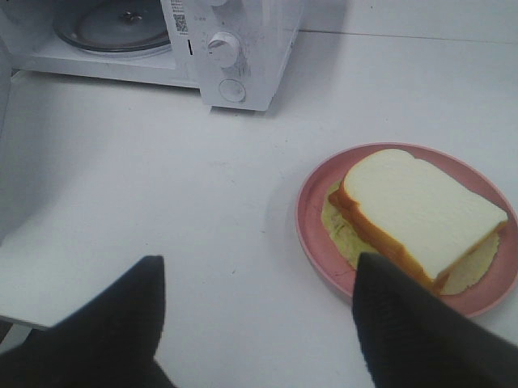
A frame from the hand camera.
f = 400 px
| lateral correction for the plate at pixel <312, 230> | Right by 6 cm |
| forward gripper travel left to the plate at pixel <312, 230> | 27 cm |
